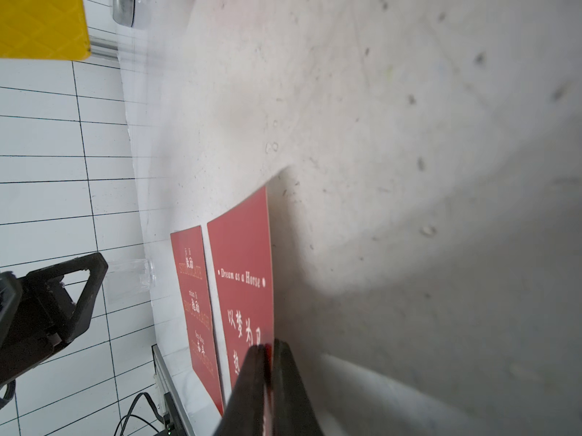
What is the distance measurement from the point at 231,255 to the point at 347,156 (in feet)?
0.293

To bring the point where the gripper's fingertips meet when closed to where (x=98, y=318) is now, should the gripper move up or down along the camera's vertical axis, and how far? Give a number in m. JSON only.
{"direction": "down", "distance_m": 0.172}

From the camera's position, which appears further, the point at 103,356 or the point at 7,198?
the point at 103,356

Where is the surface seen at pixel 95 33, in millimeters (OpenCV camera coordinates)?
(-485, -425, 558)

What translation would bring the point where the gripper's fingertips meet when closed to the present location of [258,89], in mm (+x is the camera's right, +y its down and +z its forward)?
(-6, -102, 10)

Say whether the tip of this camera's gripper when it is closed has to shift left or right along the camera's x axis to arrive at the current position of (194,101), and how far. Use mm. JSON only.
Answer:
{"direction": "left", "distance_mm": 63}

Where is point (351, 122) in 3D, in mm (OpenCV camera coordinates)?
(16, -25, 70)

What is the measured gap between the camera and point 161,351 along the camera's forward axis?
1.588 ft

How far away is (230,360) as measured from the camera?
156 millimetres

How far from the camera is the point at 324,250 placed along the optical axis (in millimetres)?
83

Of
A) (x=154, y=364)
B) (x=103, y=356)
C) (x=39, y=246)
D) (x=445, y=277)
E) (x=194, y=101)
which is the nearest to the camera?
(x=445, y=277)

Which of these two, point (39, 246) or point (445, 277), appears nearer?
point (445, 277)

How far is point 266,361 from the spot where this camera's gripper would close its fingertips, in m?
0.004

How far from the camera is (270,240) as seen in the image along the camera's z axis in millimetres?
108

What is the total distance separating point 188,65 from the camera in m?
0.174

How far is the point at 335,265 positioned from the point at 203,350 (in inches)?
7.42

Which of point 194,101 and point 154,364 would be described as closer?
point 194,101

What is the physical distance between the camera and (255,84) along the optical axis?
0.106 m

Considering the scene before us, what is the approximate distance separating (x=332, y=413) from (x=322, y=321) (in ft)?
0.098

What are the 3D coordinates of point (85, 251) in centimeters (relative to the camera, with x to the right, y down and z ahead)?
(-48.8, 7.5, 53.4)

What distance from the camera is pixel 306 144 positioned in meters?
0.085

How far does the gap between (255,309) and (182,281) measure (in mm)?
170

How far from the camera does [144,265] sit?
452mm

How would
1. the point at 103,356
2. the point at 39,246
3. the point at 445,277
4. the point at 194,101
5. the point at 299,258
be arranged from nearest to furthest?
1. the point at 445,277
2. the point at 299,258
3. the point at 194,101
4. the point at 39,246
5. the point at 103,356

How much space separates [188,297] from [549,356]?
9.85 inches

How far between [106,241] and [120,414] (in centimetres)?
39.0

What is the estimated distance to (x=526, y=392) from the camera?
4.7 cm
